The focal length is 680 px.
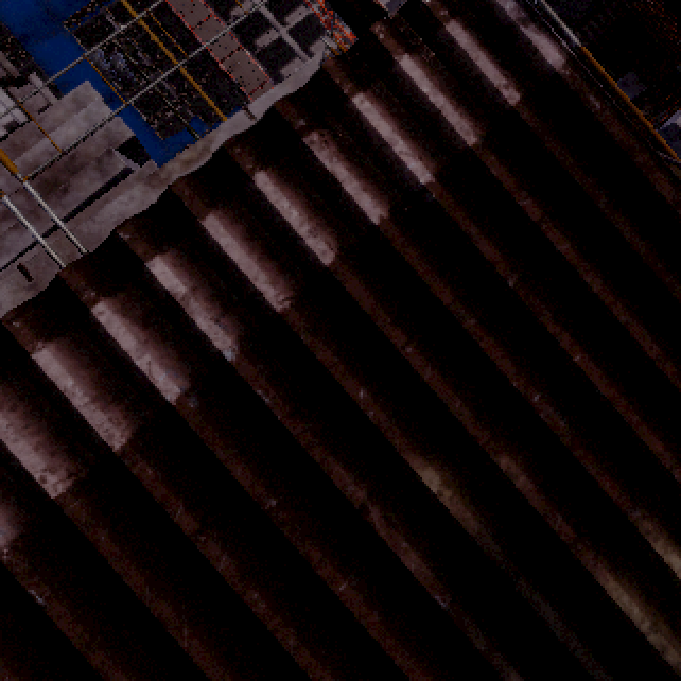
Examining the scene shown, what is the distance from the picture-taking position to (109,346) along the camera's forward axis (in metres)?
5.06

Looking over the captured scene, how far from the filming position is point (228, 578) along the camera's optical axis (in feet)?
16.9

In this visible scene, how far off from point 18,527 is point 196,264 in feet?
7.18

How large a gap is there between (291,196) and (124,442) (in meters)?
2.15

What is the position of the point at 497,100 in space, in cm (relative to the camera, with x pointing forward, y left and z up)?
(527, -129, 197)

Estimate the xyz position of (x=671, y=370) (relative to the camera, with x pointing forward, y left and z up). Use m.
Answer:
(5.44, -2.67, -0.21)

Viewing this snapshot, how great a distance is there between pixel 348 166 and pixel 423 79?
3.05ft

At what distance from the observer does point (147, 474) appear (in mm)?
5058

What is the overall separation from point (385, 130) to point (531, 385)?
2.30 metres

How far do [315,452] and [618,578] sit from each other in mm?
2566

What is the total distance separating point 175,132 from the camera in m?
67.1

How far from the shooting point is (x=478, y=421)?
530 centimetres

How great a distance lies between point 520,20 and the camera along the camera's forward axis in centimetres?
523

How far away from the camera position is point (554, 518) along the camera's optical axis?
5.38 meters

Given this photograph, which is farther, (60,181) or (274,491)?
(60,181)

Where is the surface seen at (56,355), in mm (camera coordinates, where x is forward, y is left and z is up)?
(4983, 2014, -69)

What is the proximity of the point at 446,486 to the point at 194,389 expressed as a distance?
6.63 ft

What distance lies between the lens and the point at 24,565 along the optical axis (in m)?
5.00

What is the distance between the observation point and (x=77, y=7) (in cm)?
6384
